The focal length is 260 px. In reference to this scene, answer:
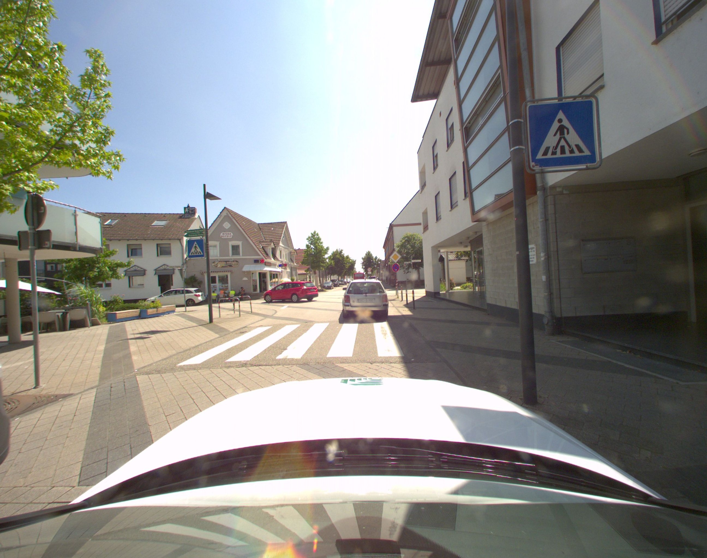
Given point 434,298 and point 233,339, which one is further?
point 434,298

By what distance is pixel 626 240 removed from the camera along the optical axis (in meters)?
5.66

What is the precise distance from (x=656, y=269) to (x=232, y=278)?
28499 mm

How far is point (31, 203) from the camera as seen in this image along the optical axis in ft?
14.9

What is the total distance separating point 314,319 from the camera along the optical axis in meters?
10.0

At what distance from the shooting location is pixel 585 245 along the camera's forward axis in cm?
568

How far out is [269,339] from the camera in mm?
6983

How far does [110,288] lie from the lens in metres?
24.3

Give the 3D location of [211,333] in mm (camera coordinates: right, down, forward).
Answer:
(-4640, 1760, 8367)

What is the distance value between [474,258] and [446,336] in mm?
9212

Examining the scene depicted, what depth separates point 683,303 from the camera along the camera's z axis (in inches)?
221

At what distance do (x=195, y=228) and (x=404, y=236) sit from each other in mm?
23981

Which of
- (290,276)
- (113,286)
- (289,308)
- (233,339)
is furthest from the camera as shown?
(290,276)

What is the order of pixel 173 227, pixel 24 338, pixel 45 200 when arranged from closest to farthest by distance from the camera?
pixel 24 338
pixel 45 200
pixel 173 227

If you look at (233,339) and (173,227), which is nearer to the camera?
(233,339)

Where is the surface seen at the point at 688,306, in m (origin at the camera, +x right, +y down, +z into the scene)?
(6.92, 0.61, 5.55)

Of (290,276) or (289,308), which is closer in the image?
(289,308)

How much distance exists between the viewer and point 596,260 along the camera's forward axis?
5.68 metres

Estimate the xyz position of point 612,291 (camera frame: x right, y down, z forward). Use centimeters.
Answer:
(546, 30, 569)

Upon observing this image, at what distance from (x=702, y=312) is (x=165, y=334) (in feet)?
44.5

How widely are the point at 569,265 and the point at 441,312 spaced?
5113 millimetres

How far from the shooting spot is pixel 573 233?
5.71 m

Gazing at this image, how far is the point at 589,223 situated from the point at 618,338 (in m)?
2.39
